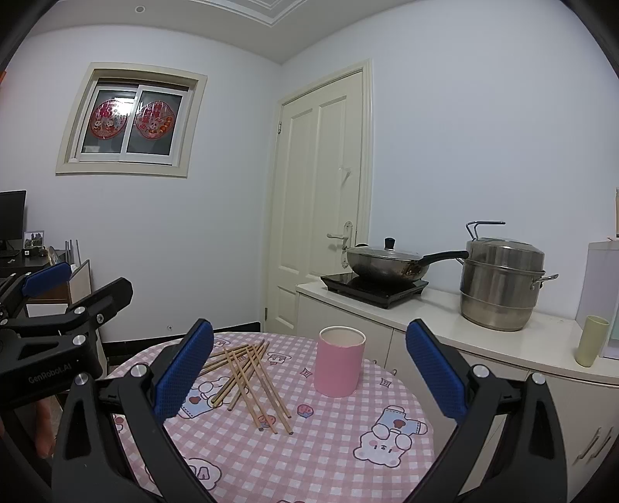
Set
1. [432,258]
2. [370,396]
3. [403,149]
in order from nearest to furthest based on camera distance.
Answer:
[370,396] → [432,258] → [403,149]

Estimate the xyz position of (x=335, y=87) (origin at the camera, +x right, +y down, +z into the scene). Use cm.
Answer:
(17.9, -109.7, 131.4)

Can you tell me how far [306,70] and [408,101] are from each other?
103.9 centimetres

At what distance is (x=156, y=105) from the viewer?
1259 millimetres

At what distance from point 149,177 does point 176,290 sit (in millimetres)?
814

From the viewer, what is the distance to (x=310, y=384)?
0.392 meters

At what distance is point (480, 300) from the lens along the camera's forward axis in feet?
1.671

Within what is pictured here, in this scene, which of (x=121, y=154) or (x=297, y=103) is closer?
(x=121, y=154)

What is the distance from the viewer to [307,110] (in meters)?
1.520

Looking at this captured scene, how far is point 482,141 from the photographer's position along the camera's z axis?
0.718 m

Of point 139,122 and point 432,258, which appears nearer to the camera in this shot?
point 432,258

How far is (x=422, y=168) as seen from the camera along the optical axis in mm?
947

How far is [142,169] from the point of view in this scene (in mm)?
1247

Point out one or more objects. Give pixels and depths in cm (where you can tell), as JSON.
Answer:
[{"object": "steel steamer pot", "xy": [498, 286], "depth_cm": 46.2}, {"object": "pink cylindrical holder", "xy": [339, 361], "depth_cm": 34.7}, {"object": "white counter", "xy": [445, 328], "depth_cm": 50.5}, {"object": "lidded wok", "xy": [383, 263], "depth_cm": 71.8}, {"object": "pink checked cloth", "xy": [329, 445], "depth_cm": 24.4}, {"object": "pale green cup", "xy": [590, 341]}]

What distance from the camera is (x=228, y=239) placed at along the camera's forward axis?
172.8 centimetres

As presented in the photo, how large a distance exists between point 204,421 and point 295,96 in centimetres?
199.0

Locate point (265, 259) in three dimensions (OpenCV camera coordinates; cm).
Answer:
(-34.5, 5.5, 189.9)

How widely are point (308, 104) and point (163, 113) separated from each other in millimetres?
1092
